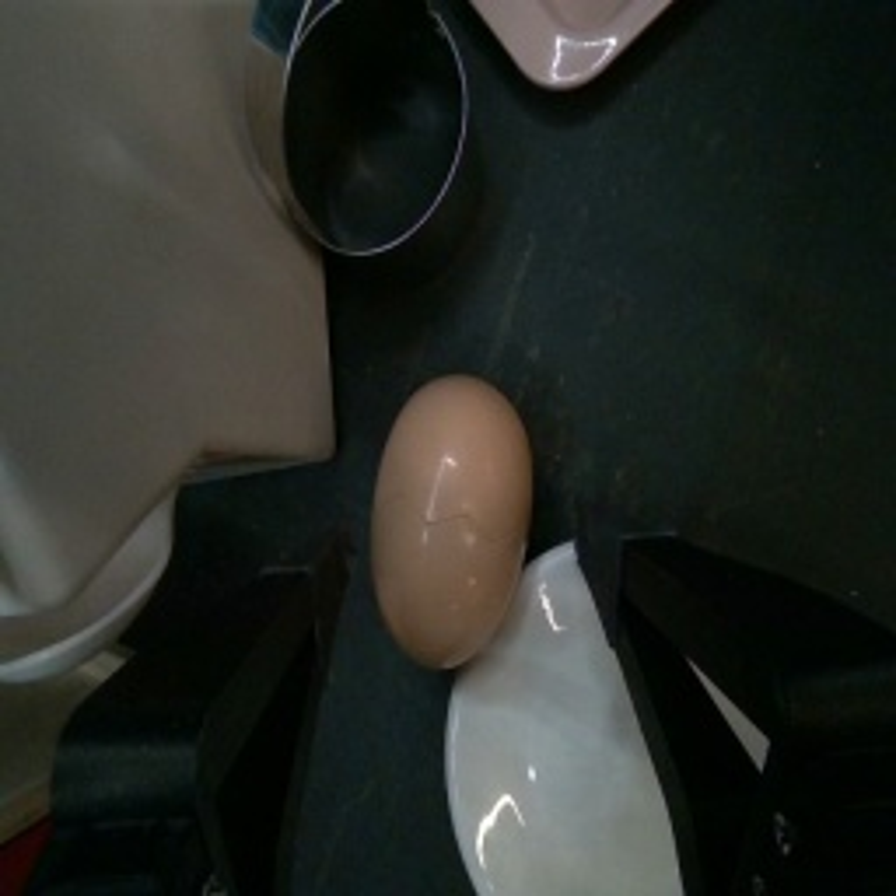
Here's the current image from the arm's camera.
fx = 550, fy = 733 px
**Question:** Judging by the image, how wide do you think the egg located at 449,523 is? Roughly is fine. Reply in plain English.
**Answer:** Maybe 5 cm.

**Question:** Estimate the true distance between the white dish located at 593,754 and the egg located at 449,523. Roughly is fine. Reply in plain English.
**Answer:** About 7 cm.

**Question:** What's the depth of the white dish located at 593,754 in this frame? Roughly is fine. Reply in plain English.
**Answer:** Roughly 16 cm from the viewpoint.

